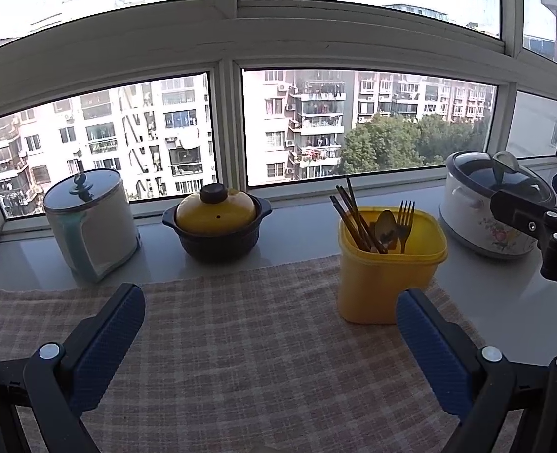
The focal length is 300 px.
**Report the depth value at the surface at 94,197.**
0.445 m

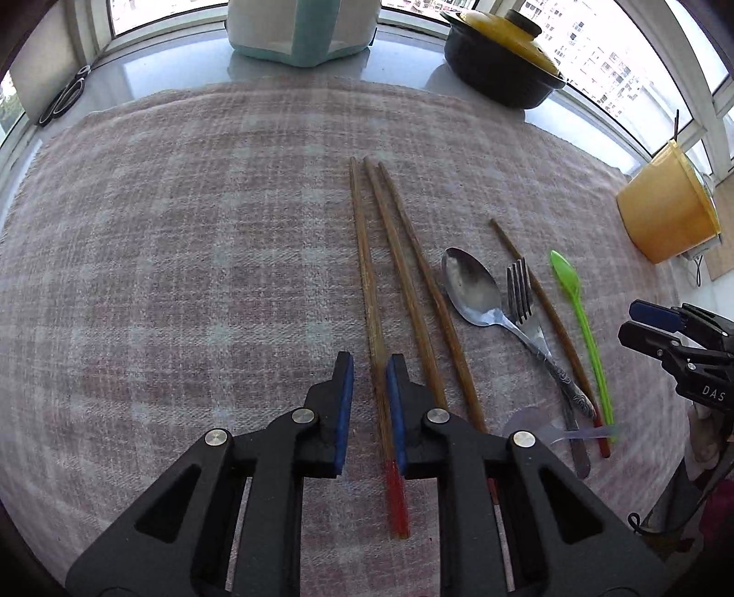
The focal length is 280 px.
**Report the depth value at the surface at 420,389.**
0.092 m

